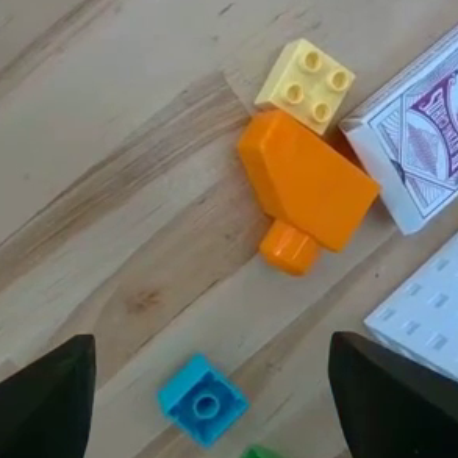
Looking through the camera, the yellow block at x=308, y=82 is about twenty-three centimetres away.
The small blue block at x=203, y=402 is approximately four centimetres in width.
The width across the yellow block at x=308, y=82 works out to three centimetres.
